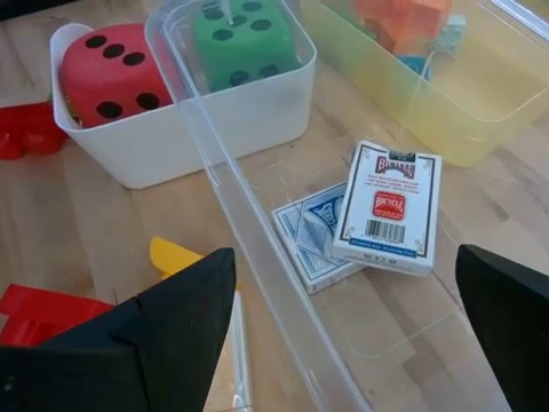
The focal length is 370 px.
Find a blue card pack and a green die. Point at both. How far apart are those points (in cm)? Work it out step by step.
Blue card pack: pixel (308, 229), depth ~ 27.4 cm
Green die: pixel (239, 34), depth ~ 29.7 cm
Offset across the image ~ 16.4 cm
Depth offset = 29.7 - 27.4 = 2.3 cm
Straight-line distance = sqrt(offset across the image**2 + depth offset**2) = sqrt(16.4**2 + 2.3**2) = 16.6 cm
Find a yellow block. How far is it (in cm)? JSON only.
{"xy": [175, 253], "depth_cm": 25.2}
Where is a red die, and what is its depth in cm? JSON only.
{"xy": [106, 70], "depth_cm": 27.5}
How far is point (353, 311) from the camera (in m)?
0.259
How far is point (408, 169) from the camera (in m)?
0.275
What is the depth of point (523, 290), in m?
0.078
